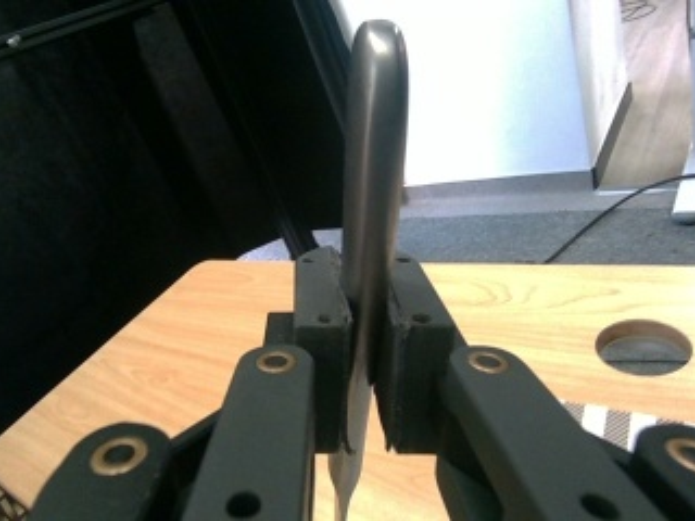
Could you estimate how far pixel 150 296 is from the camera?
1364mm

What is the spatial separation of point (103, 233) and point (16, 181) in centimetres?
24.4

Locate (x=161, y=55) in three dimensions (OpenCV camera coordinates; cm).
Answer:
(-55.7, -61.5, 136.9)

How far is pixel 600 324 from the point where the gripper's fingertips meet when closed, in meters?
0.28

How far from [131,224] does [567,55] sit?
4.492ft

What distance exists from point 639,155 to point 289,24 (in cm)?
124.7

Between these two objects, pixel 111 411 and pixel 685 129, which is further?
pixel 685 129

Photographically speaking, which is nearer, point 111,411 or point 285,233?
point 111,411

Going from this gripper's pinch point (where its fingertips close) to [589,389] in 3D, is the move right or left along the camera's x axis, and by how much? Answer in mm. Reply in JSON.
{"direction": "right", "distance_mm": 146}

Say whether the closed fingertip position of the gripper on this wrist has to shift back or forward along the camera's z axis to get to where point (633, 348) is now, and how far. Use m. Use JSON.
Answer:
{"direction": "forward", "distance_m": 0.209}

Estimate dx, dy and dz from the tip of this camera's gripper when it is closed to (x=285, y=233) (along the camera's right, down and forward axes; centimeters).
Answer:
(-22.4, -10.3, 156.3)

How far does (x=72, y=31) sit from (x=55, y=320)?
0.74 m

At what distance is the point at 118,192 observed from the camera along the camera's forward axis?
127.8cm

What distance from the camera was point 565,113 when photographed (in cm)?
154.2

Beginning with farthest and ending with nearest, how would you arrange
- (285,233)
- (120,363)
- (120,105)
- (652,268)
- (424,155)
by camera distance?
(424,155) → (285,233) → (120,105) → (120,363) → (652,268)

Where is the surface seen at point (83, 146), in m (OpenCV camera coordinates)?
(-0.701, -0.303, 1.199)

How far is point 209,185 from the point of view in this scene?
151.3cm

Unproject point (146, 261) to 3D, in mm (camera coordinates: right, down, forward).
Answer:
(-593, 3, 1350)

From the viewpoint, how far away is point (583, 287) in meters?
0.37

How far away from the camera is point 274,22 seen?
50.23 inches

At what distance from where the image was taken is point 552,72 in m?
1.49

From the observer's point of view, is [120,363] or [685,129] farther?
[685,129]

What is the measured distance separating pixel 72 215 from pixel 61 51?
42.1 centimetres

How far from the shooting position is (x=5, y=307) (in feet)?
3.50

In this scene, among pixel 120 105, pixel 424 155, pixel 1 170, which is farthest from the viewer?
pixel 424 155

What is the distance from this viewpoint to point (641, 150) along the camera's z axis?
1.69m

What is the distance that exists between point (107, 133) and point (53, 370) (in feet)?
2.12
